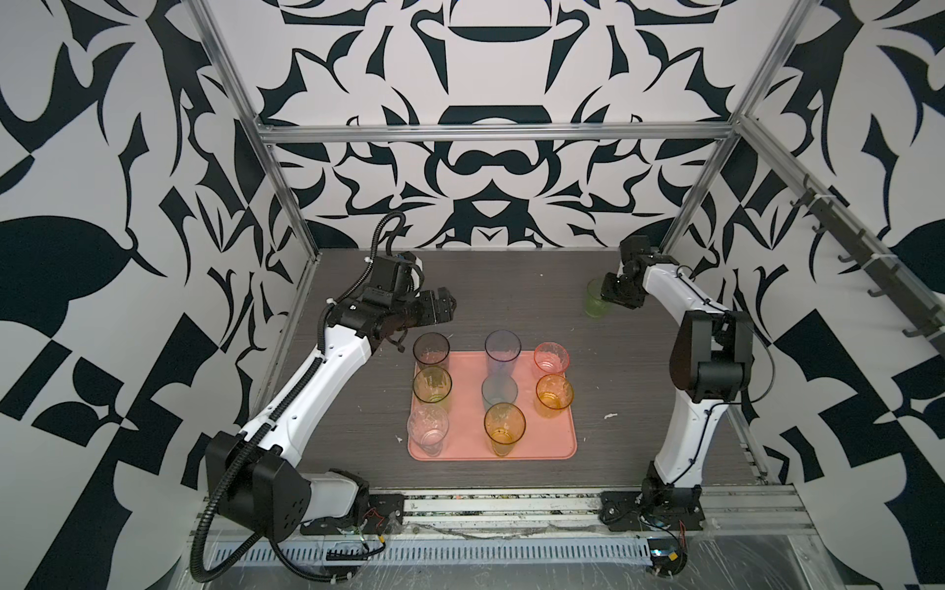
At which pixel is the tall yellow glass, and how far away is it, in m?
(502, 429), 0.852 m
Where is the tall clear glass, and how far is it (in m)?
(428, 429), 0.851 m
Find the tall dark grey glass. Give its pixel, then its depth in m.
(428, 347), 0.861 m
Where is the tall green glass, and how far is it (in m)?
(430, 380), 0.850 m
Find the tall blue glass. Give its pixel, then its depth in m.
(501, 347), 0.860 m
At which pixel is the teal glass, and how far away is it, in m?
(495, 390), 0.872 m
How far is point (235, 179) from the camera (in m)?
0.903
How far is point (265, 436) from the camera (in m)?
0.414
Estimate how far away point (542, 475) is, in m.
0.807
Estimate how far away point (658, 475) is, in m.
0.672
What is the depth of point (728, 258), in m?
0.992
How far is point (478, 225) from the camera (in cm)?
121.2
